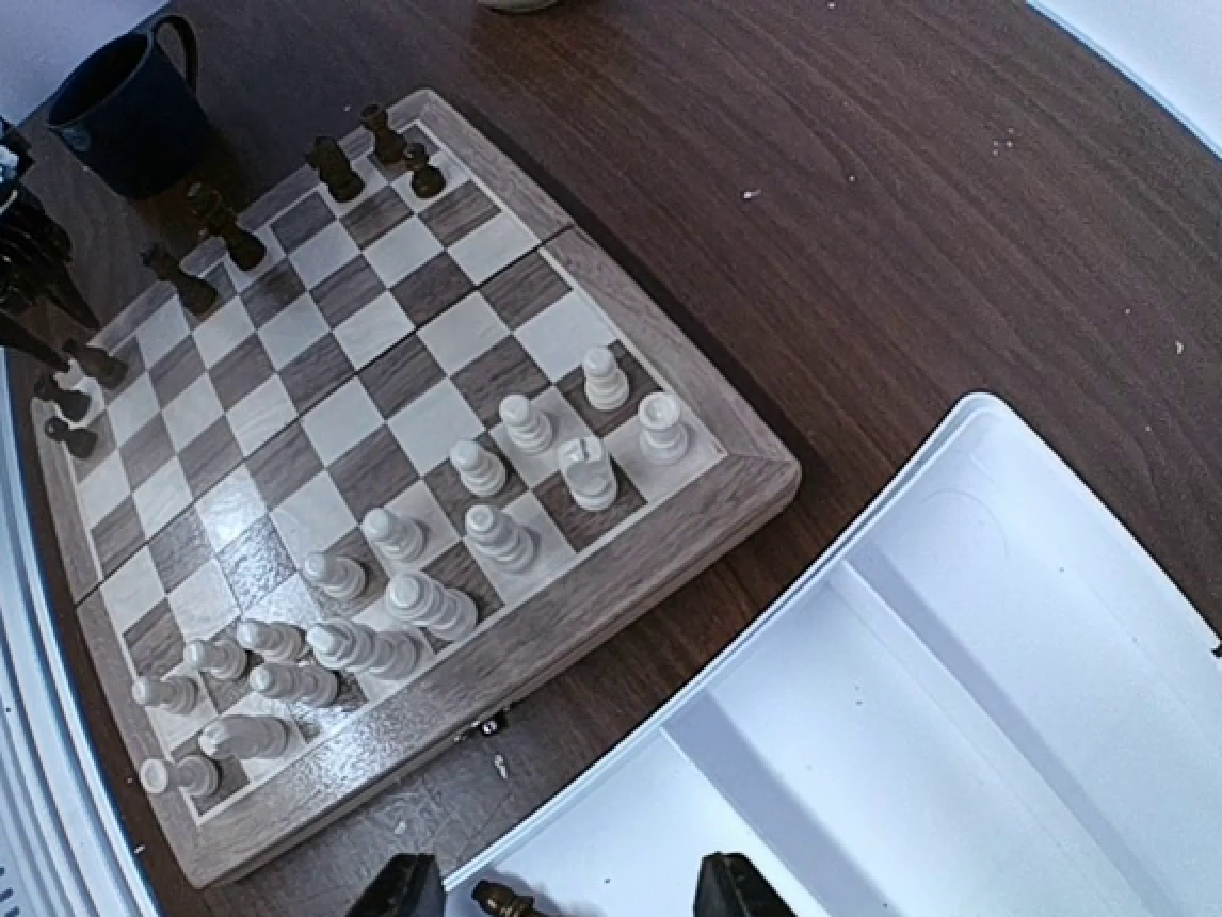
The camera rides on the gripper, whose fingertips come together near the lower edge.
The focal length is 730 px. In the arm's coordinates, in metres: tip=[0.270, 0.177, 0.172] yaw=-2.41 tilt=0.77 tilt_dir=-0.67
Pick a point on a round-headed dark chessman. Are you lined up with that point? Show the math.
Round-headed dark chessman: at (79, 442)
Going straight down, the gripper lands at: (645, 810)
Offset right in the image ≈ -0.265 m
Offset up in the image ≈ 0.159 m
Image right, in the arm's axes = (cos(yaw), sin(yaw)) = (cos(-2.41), sin(-2.41)) = (-0.744, -0.668)
Image up, in the arm's axes = (-sin(yaw), cos(yaw)) = (0.668, -0.744)
Move = offset right · image right + offset up · image up = -0.265 · (-0.744, -0.668) + 0.159 · (0.668, -0.744) = (0.303, 0.059) m
New position = tip + move = (0.270, 0.177) + (0.303, 0.059) = (0.573, 0.236) m
Distance to move = √(0.303² + 0.059²) = 0.309 m
Lined up (within 0.02 m)? 0.309 ≥ 0.02, so no
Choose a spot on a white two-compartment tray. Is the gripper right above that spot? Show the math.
White two-compartment tray: at (960, 745)
Going straight down, the gripper lands at: (645, 810)
Offset right in the image ≈ 0.116 m
Offset up in the image ≈ 0.013 m
Image right, in the arm's axes = (cos(yaw), sin(yaw)) = (cos(-2.41), sin(-2.41)) = (-0.744, -0.668)
Image up, in the arm's axes = (-sin(yaw), cos(yaw)) = (0.668, -0.744)
Move = offset right · image right + offset up · image up = 0.116 · (-0.744, -0.668) + 0.013 · (0.668, -0.744) = (-0.078, -0.087) m
New position = tip + move = (0.270, 0.177) + (-0.078, -0.087) = (0.192, 0.090) m
Distance to move = √((-0.078)² + (-0.087)²) = 0.117 m
Lined up (within 0.02 m)? 0.117 ≥ 0.02, so no
